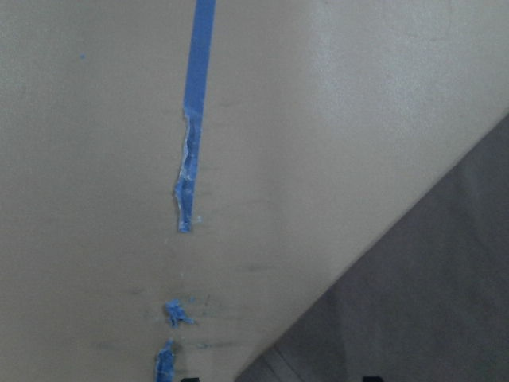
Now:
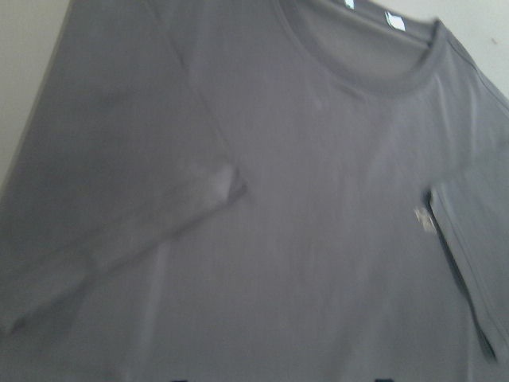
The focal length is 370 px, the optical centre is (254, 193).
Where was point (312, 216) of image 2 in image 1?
out of view
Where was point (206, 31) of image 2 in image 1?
out of view
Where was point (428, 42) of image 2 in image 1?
out of view
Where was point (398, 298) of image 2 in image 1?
out of view
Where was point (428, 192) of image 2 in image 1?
out of view
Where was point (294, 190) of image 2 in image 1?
out of view
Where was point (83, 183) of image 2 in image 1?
out of view
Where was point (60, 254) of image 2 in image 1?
out of view
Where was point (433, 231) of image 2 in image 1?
out of view
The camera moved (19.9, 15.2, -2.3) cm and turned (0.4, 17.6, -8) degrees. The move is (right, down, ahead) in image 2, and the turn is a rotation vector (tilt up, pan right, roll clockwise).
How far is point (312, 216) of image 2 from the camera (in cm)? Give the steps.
Match in image 1: out of view, so can't triangulate
Depth ~ 29.3 cm
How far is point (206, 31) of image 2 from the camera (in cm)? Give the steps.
Match in image 1: out of view, so can't triangulate
Depth ~ 27.9 cm
